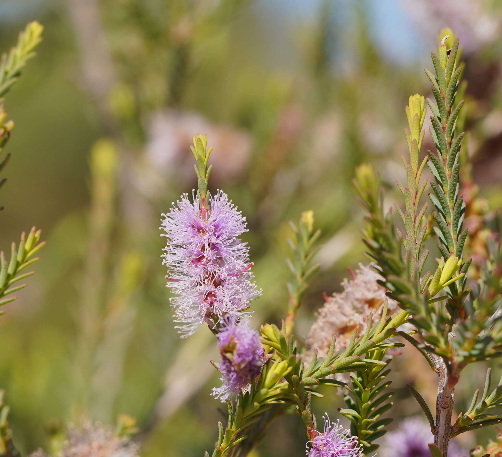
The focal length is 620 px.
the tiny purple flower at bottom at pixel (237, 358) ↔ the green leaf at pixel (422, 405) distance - 4cm.
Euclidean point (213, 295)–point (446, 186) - 5cm.
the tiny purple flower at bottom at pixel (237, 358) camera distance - 11cm.
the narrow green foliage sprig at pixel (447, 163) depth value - 12cm.
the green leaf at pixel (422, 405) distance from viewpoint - 12cm.
